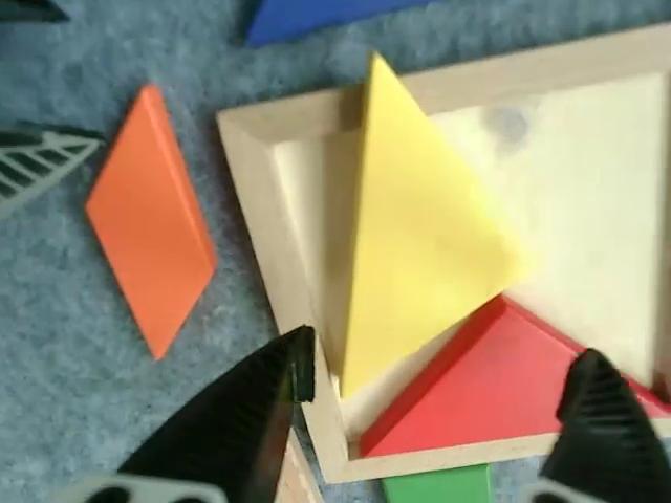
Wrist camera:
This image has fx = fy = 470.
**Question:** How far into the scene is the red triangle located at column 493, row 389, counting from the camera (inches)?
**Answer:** 5.4 inches

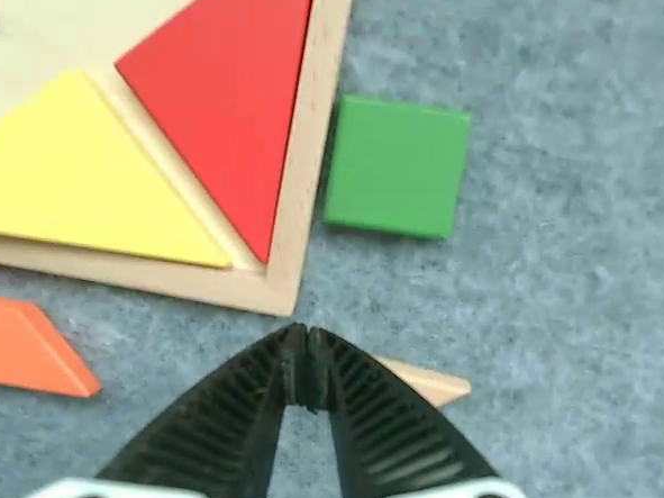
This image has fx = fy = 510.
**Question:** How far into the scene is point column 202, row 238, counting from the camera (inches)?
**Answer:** 5.6 inches

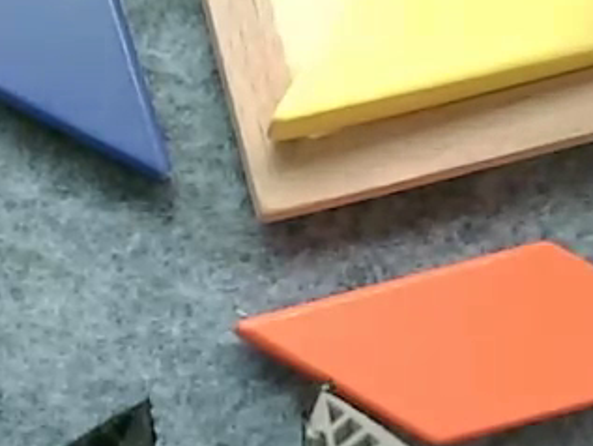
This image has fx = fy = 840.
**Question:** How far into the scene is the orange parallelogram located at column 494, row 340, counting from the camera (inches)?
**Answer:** 5.0 inches

